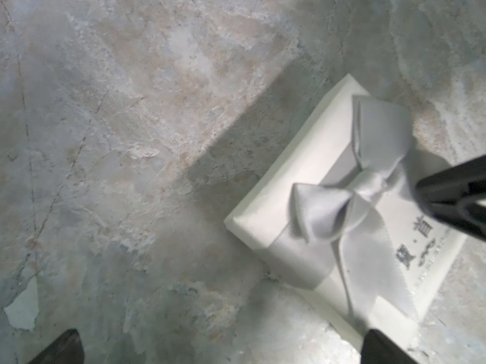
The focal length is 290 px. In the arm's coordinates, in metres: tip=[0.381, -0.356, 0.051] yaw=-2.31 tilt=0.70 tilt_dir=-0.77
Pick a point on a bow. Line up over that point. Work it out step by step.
Bow: at (336, 214)
Where the gripper would land: (219, 312)
Offset right in the picture ≈ 0.037 m
Offset up in the picture ≈ 0.037 m
Picture right, in the arm's axes = (cos(yaw), sin(yaw)) = (cos(-2.31), sin(-2.31)) = (-0.674, -0.739)
Picture up, in the arm's axes = (-sin(yaw), cos(yaw)) = (0.739, -0.674)
Move = offset right * picture right + offset up * picture up = 0.037 * (-0.674, -0.739) + 0.037 * (0.739, -0.674) = (0.002, -0.052) m
Goal = tip + move = (0.381, -0.356) + (0.002, -0.052) = (0.383, -0.408) m
Distance to move = sqrt(0.002^2 + (-0.052)^2) = 0.052 m
Lined up before the move (within 0.02 m)? 0.052 >= 0.02, so no
